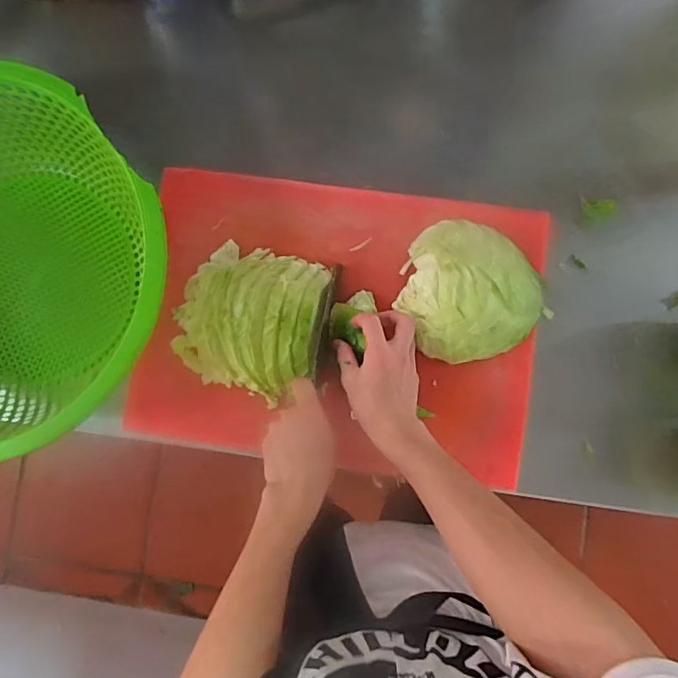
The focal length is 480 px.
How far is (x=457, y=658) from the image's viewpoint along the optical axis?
38.7cm

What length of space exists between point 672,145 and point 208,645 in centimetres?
79.8

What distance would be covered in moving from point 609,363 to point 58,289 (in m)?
0.767

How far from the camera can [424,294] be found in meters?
0.567

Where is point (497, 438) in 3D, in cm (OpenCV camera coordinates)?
(19.3, 12.3, 63.9)

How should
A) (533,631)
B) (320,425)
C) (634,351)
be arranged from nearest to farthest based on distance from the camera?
(533,631)
(320,425)
(634,351)

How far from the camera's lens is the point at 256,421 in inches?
24.43

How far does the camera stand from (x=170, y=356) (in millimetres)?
602

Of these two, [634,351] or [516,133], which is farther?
[516,133]

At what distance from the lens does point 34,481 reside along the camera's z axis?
4.970ft

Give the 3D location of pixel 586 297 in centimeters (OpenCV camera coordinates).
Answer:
(31.6, -5.6, 67.8)

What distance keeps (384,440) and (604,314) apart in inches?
14.69

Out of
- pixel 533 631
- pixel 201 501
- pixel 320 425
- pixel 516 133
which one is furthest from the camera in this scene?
pixel 201 501

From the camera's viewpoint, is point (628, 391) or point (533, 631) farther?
point (628, 391)

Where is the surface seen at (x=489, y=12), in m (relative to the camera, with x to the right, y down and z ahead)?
(0.223, -0.497, 0.759)

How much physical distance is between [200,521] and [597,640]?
133.2 cm

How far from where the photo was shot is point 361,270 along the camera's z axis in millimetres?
632

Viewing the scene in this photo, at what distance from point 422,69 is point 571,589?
2.507 ft

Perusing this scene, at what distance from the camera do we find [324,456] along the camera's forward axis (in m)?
0.502

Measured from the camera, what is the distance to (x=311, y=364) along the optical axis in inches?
22.59

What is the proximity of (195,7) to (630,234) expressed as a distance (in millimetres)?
687

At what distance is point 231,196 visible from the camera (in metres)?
0.606

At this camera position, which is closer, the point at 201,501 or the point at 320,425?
the point at 320,425
